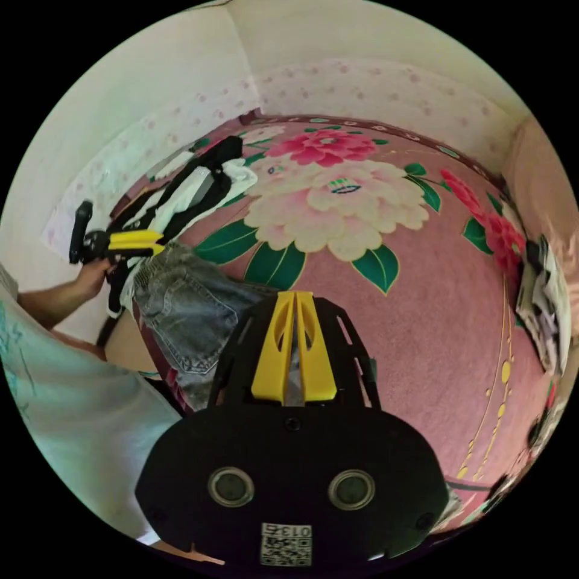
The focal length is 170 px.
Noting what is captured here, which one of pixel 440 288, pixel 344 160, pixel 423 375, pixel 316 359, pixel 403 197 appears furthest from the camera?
pixel 344 160

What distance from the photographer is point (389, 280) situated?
320 mm

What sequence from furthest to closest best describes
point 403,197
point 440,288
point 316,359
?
point 403,197 → point 440,288 → point 316,359

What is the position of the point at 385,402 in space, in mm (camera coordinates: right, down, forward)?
(164, 187, 229)

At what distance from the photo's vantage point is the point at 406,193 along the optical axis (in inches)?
16.84

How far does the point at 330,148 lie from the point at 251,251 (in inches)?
27.28

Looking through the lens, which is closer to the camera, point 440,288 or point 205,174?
point 440,288

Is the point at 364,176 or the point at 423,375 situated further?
the point at 364,176

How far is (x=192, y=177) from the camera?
48.0 cm

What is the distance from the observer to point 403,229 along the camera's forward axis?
0.368 m

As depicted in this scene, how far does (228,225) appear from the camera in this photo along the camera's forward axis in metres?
0.465

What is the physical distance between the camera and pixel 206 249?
436 mm

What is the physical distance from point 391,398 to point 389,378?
38 millimetres

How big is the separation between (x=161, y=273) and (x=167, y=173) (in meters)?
1.098

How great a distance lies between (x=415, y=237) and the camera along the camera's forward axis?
353 mm

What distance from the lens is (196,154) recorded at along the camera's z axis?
0.893 metres

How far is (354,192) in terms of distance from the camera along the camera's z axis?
45.1 centimetres

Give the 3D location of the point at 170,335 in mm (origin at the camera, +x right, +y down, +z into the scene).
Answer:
(-261, 90, 309)

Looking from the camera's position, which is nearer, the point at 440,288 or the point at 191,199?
the point at 440,288

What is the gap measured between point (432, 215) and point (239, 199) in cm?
63.8

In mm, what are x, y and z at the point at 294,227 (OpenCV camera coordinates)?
(8, -171, 417)

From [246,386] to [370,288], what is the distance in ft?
1.038

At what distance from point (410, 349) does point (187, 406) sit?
466 mm
